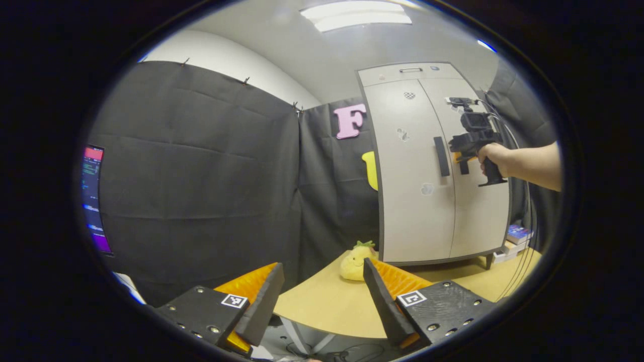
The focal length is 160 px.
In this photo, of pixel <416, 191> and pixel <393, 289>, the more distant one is pixel <416, 191>.
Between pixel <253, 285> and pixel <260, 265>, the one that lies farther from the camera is pixel <260, 265>.
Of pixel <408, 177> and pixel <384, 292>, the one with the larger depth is pixel <408, 177>.
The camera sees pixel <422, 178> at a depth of 14.8in.
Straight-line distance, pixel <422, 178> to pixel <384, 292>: 15.4in.
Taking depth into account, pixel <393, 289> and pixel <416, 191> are 14.7in apart.
